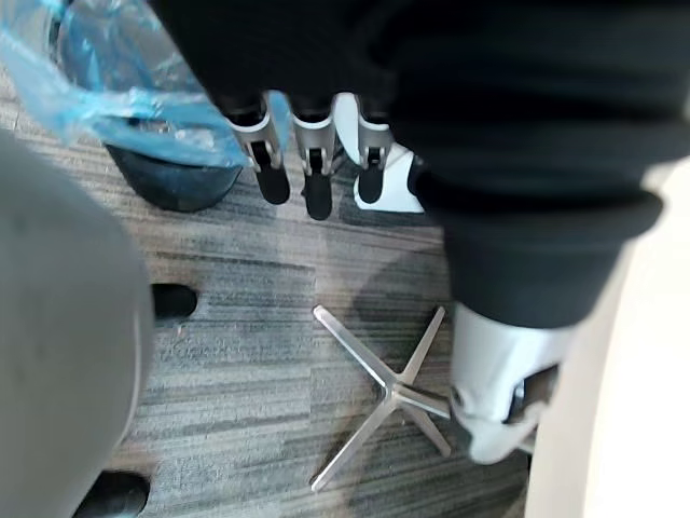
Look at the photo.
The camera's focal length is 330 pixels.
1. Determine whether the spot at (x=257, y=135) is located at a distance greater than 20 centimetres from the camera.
Nope.
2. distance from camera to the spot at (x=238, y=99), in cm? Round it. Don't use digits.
Nine centimetres.
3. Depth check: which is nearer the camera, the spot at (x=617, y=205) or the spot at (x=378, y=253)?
The spot at (x=617, y=205).
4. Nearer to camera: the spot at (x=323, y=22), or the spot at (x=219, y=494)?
The spot at (x=323, y=22).
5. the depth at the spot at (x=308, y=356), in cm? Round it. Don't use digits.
Sixty-two centimetres.
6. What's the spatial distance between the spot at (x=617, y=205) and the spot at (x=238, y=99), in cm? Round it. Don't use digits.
Nine centimetres.
